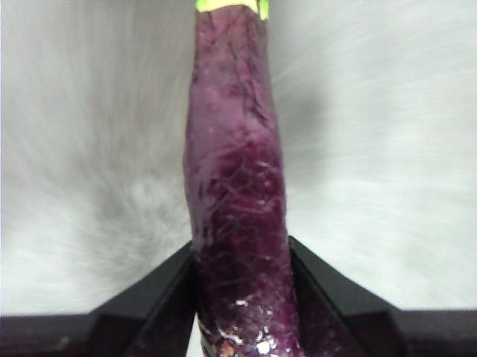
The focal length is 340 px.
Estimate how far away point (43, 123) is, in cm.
15.3
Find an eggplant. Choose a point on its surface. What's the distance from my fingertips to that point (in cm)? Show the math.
Where the fingertips would meet: at (243, 247), depth ≈ 13.3 cm
Eggplant: at (247, 312), depth ≈ 9.3 cm
Ahead = object depth - fingertip depth = 9.3 - 13.3 = -4.0 cm
Right of the fingertips ≈ 0.1 cm
Down from the fingertips ≈ 1.0 cm
Total distance = √(ahead² + right² + down²) = √((-4.0)² + 0.1² + 1.0²) = 4.1 cm
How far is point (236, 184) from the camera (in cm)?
9.2
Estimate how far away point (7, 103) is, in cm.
14.9
